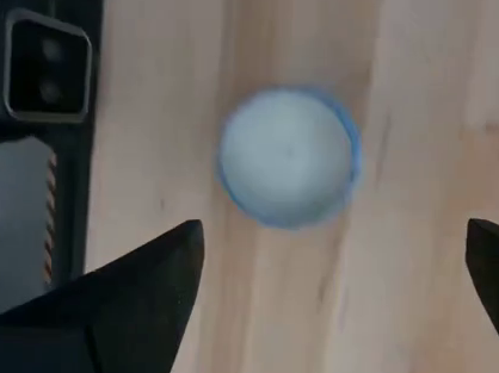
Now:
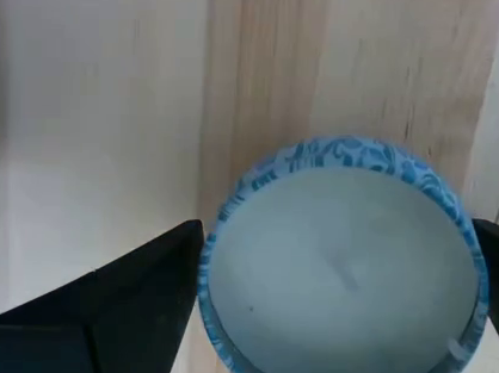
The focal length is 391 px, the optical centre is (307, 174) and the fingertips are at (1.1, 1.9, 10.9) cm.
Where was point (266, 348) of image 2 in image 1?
[252, 193]
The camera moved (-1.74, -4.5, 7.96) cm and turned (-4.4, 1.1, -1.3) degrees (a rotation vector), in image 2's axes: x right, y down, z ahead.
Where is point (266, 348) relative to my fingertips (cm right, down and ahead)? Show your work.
Same point in image 1: (252, 193)
Lens distortion: small
Corrected for the turn = (252, 193) rotated by (4.4, -1.1, 1.3) degrees = (244, 162)
Parallax in y = 162 − 348 = -186 px
Pixels from centre = 162 − 174 = -12 px
Depth = (focal length × move down − pixels from centre × move ahead) ÷ parallax = (391 × (-4.5) − (-12) × 7.96) ÷ (-186) = (-1759.5 − (-95.52)) ÷ (-186) = -1663.98 ÷ (-186) = 8.9 cm
Right of the camera = (x − centre x) × depth ÷ focal length = (266 − 307) × 8.9 ÷ 391 = -0.9 cm
Down from the camera = (y − centre y) × depth ÷ focal length = (348 − 174) × 8.9 ÷ 391 = 4.0 cm
Offset = (right, down, depth) − fingertips = (-0.9, 4.0, 8.9) − (1.1, 1.9, 10.9) = (-2.0, 2.1, -2.0) cm
Is that point where the fingertips would close? maybe
